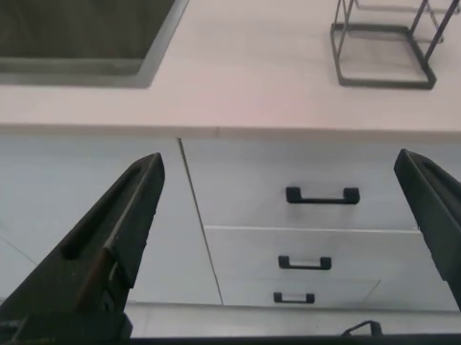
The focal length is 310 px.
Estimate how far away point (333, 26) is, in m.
0.502
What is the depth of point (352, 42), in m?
0.476
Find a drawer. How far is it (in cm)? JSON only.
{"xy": [269, 292], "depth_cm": 81.0}
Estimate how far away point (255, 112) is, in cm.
36.5
